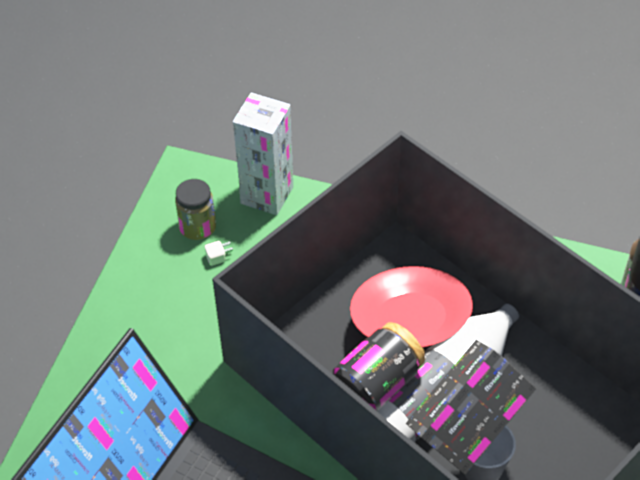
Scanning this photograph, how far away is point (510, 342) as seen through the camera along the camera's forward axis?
2.017m

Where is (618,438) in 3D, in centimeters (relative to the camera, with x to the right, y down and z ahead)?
(44.6, 29.7, 191.1)

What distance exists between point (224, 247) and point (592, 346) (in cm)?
62.4

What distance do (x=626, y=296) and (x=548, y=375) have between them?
0.739ft

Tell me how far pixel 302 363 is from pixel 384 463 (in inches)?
7.02

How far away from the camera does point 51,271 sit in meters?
2.870

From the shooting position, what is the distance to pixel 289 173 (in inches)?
85.49

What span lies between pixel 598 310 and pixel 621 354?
0.267ft

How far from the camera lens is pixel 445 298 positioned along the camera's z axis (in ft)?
6.600

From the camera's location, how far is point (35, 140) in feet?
10.213

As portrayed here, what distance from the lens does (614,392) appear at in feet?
6.427

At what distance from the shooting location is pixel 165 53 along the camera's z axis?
329.2 cm

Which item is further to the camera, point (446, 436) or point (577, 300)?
point (577, 300)

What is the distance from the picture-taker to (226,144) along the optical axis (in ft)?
10.164

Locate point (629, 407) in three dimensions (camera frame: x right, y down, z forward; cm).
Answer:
(47.0, 25.4, 194.3)

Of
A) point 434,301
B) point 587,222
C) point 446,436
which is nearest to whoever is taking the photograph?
point 446,436
